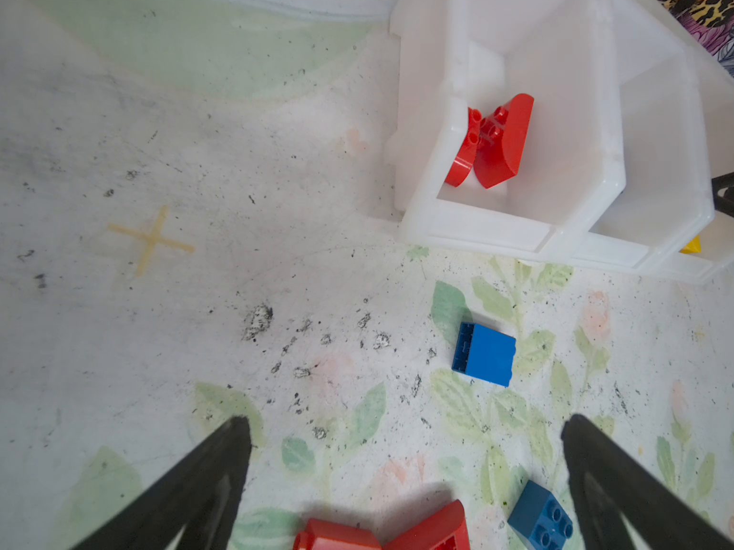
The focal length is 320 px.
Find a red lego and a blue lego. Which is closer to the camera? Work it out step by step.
Red lego: at (440, 533), depth ~ 17.5 cm
Blue lego: at (484, 348), depth ~ 20.7 cm
Depths: 17.5 < 20.7
Answer: red lego
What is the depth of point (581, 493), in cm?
8.7
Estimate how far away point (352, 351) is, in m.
0.18
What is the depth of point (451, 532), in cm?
17.2
